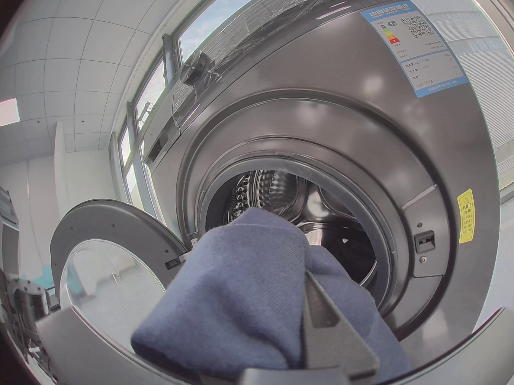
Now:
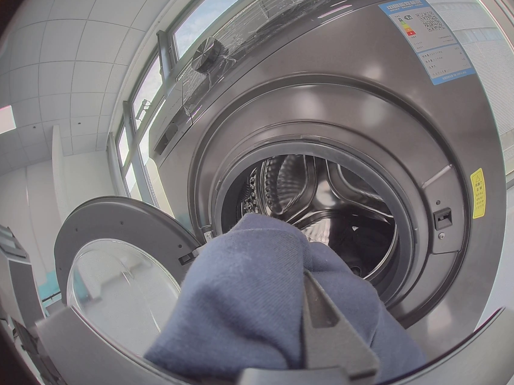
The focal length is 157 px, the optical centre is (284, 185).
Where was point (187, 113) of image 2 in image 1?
[176, 124]
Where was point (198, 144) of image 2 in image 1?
[186, 154]
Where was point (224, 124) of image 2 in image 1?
[208, 136]
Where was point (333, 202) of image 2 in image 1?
[324, 214]
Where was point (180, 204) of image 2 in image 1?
[170, 210]
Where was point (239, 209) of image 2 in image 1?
[226, 218]
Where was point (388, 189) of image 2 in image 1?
[363, 210]
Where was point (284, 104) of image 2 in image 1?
[262, 119]
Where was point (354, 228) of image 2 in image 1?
[344, 240]
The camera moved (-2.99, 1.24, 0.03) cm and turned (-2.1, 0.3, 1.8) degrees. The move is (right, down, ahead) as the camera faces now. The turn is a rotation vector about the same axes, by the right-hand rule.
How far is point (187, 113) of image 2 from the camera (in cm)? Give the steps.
Match in image 1: (176, 124)
Lens distortion: too large to triangulate
Depth ≈ 23.7 cm
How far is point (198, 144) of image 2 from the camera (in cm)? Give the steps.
Match in image 1: (186, 154)
Lens distortion: too large to triangulate
Depth ≈ 24.9 cm
